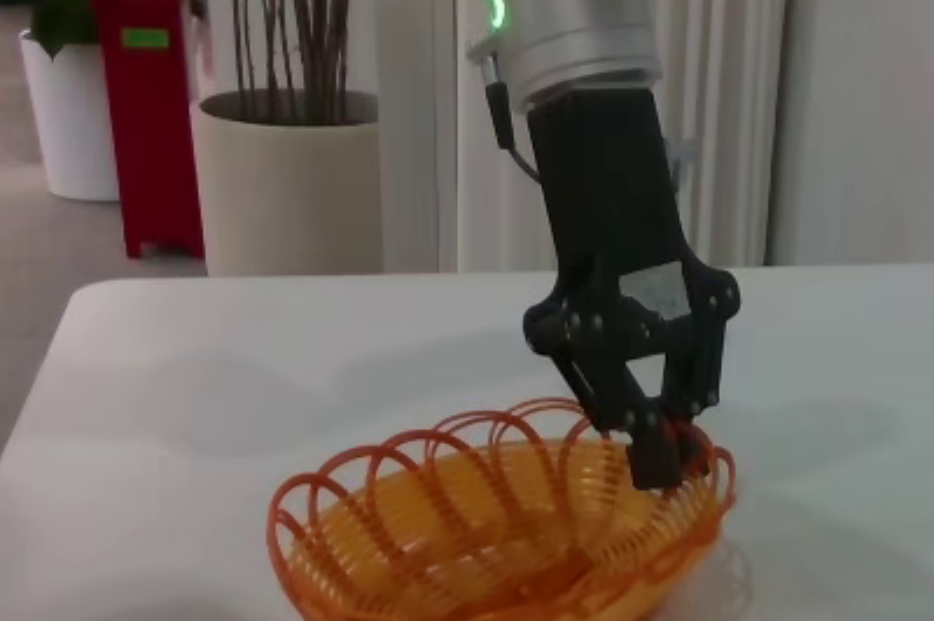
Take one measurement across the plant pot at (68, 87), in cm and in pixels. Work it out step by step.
Physical size ≈ 36.1 cm
Opposite edges: (61, 50), (81, 198)
Size in the image = √((81 − 61)² + (198 − 50)²) = 149 px
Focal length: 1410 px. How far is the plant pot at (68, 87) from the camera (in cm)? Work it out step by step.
Depth = focal length × physical size / size in the image = 1410 × 36.1 / 149 = 341.6 cm
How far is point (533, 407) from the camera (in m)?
0.63
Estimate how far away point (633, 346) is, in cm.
47.3
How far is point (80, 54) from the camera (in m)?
3.40
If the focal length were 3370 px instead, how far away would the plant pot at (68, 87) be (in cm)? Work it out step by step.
Depth = focal length × physical size / size in the image = 3370 × 36.1 / 149 = 816.5 cm
